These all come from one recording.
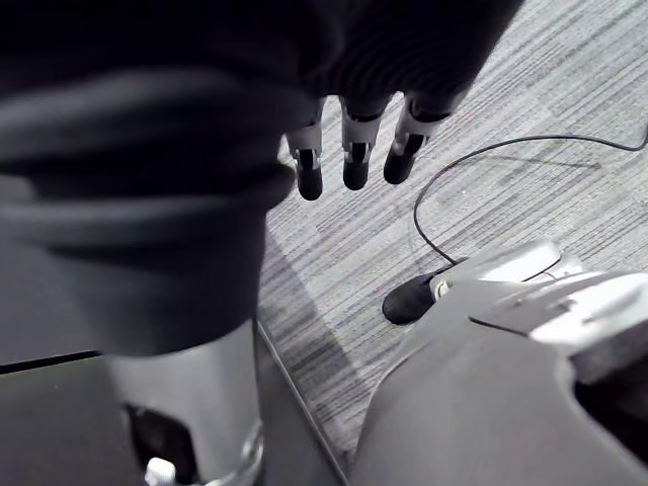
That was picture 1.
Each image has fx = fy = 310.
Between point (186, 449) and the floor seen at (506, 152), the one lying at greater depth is the floor seen at (506, 152).
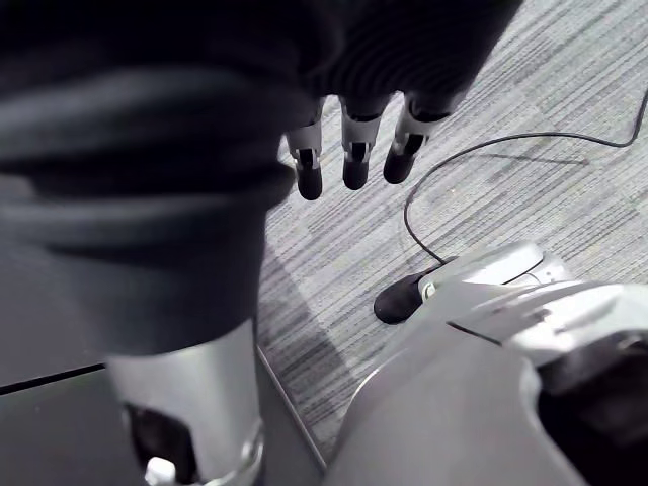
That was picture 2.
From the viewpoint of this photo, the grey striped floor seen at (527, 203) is 529 mm away.
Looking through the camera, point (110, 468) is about 175 mm away.
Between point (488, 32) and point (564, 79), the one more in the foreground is point (488, 32).
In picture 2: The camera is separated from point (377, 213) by 612 mm.
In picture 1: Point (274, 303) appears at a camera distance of 665 mm.
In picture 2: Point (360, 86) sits 71 mm from the camera.
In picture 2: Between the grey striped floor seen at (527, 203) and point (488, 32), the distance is 571 mm.
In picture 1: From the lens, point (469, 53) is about 69 mm away.
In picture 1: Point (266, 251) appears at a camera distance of 686 mm.
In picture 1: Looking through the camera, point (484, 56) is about 74 mm away.
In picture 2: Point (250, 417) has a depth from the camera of 79 mm.
